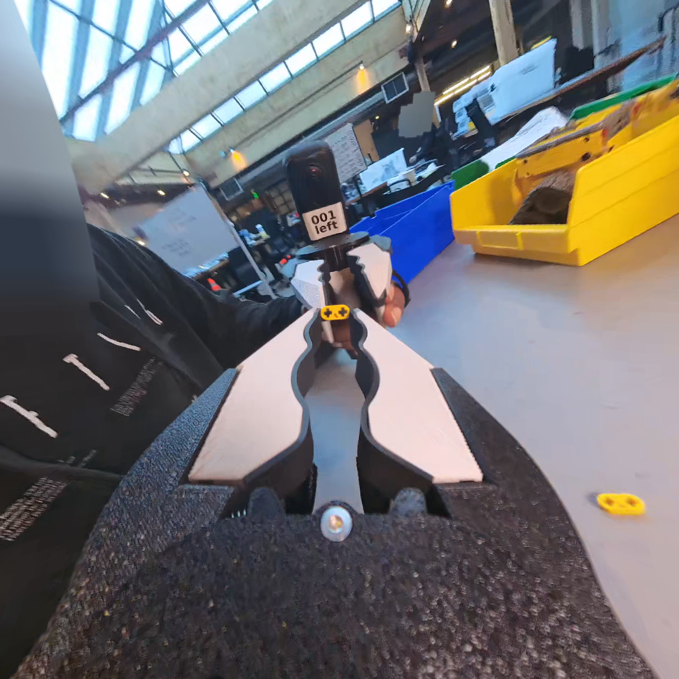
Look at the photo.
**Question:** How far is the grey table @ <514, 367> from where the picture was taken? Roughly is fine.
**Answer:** 24 cm.

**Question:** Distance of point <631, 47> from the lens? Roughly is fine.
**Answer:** 384 cm.

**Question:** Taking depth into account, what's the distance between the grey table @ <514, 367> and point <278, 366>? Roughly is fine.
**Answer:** 22 cm.

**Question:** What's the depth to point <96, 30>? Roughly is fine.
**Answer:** 396 cm.

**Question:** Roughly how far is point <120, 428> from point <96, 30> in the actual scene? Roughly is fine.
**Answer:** 660 cm.

